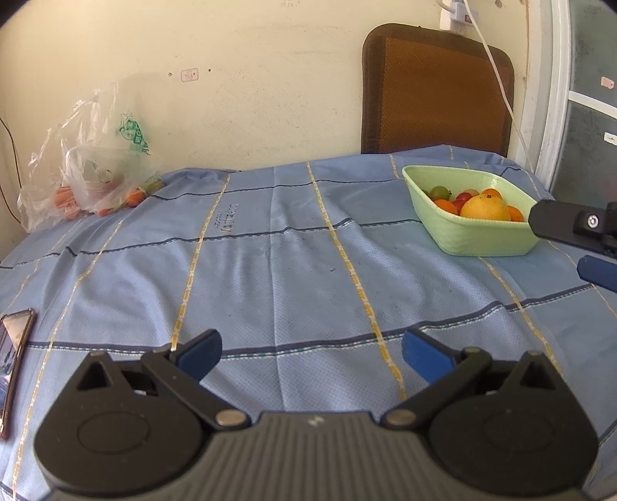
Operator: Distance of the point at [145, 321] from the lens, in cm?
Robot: ~21.7 centimetres
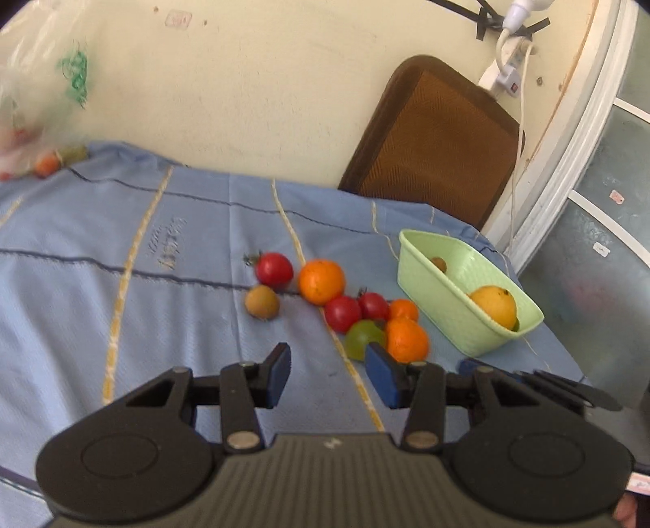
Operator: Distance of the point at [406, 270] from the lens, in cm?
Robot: ~32.1 centimetres
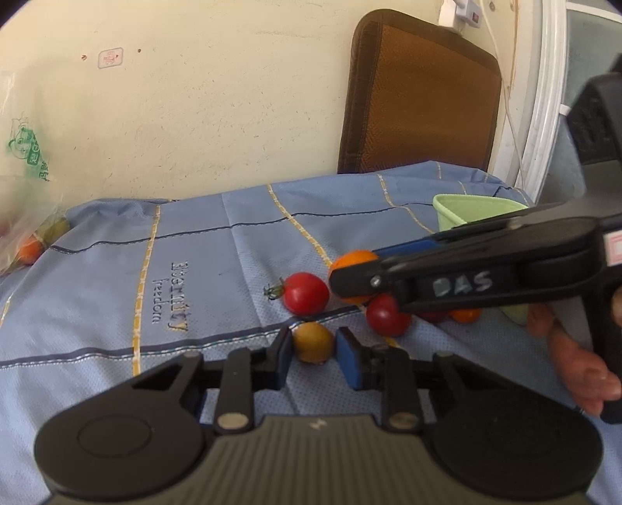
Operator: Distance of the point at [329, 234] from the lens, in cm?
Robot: ~28.6 centimetres
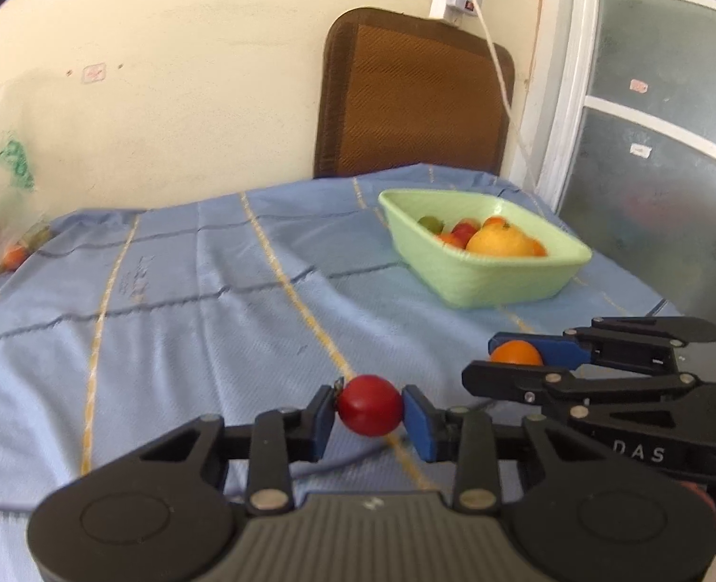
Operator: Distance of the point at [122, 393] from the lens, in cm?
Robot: ~16.5 centimetres
